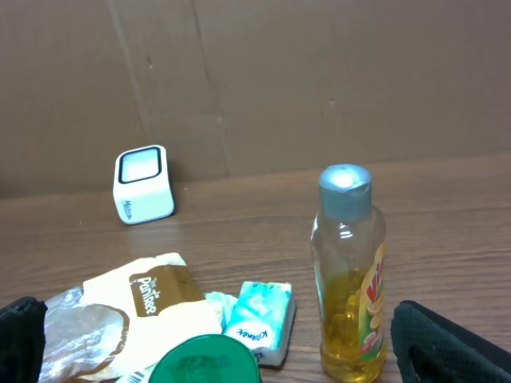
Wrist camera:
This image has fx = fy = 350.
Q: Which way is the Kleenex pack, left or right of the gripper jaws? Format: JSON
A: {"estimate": "right"}
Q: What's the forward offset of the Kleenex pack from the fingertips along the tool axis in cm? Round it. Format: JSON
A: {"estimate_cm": 15}
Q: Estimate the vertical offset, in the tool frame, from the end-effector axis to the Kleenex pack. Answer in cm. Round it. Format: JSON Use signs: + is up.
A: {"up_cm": -15}
